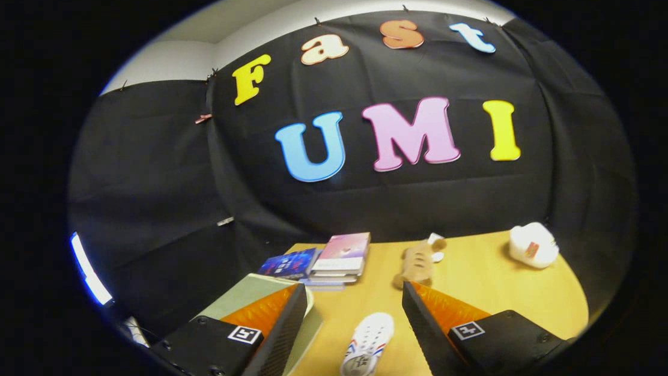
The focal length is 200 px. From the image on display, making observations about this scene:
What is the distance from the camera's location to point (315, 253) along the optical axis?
720 millimetres

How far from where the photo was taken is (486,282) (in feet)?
1.208

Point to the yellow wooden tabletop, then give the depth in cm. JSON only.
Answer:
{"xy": [495, 283], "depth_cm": 34.7}

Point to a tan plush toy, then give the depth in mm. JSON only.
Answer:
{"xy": [417, 263], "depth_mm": 506}

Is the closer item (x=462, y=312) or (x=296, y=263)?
(x=462, y=312)

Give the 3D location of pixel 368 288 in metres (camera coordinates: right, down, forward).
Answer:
(0.103, 0.362, 0.538)

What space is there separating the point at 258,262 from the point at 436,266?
1.032 meters

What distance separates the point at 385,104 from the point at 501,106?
1.696 feet

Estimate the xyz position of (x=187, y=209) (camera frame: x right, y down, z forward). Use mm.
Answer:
(-833, 112, 876)

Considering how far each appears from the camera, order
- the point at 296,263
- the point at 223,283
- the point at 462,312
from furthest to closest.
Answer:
the point at 223,283 > the point at 296,263 > the point at 462,312

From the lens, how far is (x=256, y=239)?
1.124 meters

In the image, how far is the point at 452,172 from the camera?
0.693 meters

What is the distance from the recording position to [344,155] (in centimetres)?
83.1

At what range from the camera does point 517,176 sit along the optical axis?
579 millimetres

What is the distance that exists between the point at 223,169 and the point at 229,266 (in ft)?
2.185

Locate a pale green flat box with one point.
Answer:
[255,294]

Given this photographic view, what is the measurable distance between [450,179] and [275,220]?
0.923m

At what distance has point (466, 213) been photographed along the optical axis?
706 millimetres

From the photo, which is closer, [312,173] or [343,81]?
[343,81]

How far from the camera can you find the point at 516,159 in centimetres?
56.3
